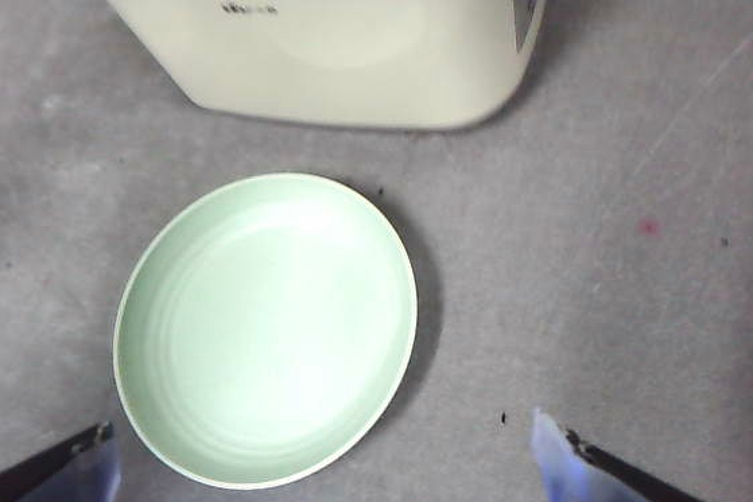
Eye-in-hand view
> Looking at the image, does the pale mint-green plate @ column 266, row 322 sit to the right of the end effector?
no
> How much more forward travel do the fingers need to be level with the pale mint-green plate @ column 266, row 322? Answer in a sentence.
Along where the gripper points, the separation between its tips and the pale mint-green plate @ column 266, row 322 is 9.8 inches.
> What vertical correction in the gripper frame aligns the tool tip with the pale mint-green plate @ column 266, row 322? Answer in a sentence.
The up/down move of the end effector in its own frame that lines it up with the pale mint-green plate @ column 266, row 322 is 2.7 inches down.
